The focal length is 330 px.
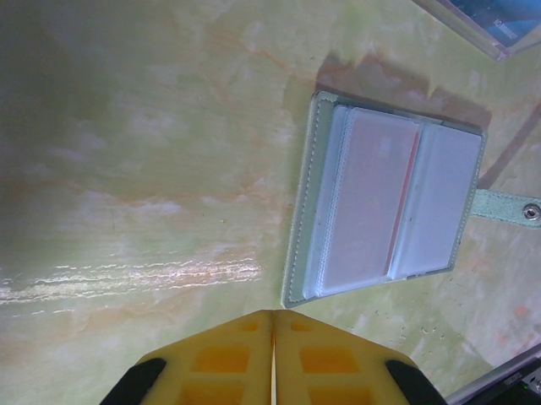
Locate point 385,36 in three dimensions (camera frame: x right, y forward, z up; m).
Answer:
(0.058, 0.165, 0.083)

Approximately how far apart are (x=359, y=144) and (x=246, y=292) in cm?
8.9

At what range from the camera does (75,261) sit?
0.376 feet

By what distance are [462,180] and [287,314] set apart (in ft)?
0.617

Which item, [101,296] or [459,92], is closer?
[101,296]

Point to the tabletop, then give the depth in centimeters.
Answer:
[153, 169], 12.1 centimeters

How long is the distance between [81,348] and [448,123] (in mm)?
221

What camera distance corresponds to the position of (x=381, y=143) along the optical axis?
16.7cm

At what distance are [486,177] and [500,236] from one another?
7.6 centimetres

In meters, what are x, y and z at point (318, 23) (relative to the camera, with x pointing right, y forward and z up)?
(0.021, 0.142, 0.077)

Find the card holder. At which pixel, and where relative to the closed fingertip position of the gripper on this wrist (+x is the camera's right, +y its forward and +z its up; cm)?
(385,207), offset (6.2, 8.7, 2.7)

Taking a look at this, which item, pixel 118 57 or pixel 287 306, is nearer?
pixel 118 57

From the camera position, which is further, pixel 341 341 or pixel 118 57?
pixel 118 57

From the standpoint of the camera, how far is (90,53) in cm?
10.2

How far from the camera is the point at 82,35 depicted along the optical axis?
0.100 metres

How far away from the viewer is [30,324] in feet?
0.368

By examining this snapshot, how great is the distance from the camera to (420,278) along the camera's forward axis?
23.9cm

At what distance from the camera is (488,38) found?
19.8cm

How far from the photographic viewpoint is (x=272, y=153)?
0.146 meters
